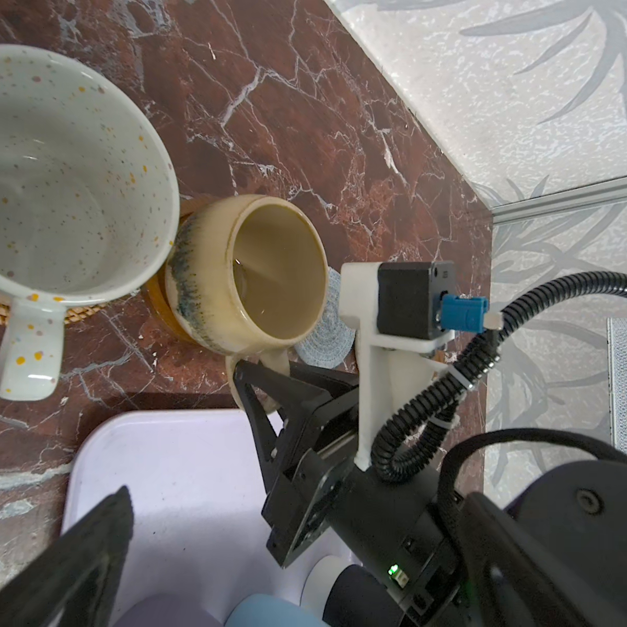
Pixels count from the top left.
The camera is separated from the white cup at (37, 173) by 7.9 inches.
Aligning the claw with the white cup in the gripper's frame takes 5.7 inches left and 2.5 inches up.
